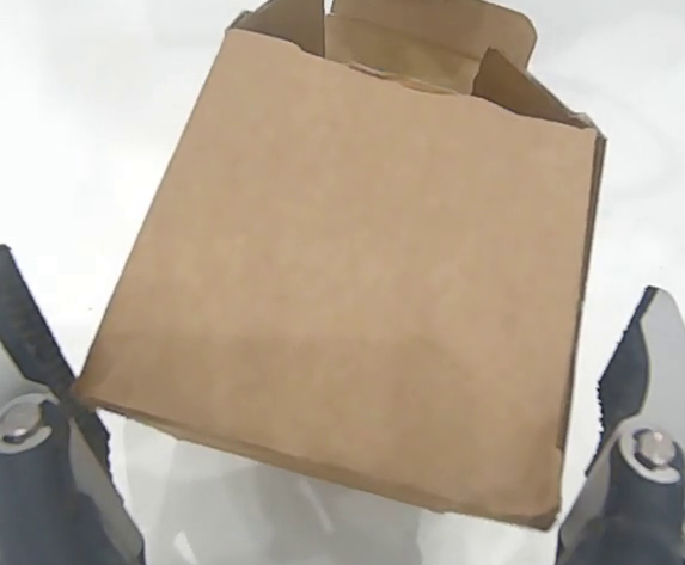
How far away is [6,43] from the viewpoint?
210 millimetres

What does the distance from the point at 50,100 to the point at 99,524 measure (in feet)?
0.580

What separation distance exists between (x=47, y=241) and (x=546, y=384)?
160mm

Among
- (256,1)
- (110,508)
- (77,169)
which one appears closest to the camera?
(110,508)

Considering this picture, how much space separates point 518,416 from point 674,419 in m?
0.024

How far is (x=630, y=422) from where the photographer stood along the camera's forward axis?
8.7 centimetres

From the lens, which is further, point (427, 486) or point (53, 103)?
point (53, 103)

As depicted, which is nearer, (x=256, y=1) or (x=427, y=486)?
(x=427, y=486)

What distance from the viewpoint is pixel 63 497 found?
0.073m

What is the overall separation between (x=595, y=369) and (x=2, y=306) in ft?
0.552

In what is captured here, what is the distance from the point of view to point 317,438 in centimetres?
9.2

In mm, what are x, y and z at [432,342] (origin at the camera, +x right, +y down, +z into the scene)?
(15, 10, 99)

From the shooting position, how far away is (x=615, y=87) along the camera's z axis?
225mm

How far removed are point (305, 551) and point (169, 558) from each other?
37 millimetres

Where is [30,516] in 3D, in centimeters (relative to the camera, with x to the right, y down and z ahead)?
(-3.8, 2.9, 6.9)

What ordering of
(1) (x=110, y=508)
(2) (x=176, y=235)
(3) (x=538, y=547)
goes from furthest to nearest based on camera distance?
(3) (x=538, y=547) → (2) (x=176, y=235) → (1) (x=110, y=508)

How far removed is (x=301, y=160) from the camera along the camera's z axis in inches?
4.31

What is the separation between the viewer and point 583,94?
0.222 m

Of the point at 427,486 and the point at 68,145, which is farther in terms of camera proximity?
the point at 68,145

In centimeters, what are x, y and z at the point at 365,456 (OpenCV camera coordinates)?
(0.4, 2.8, 9.2)

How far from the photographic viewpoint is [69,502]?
0.074 m

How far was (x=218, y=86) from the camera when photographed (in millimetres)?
114

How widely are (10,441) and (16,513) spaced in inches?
0.44
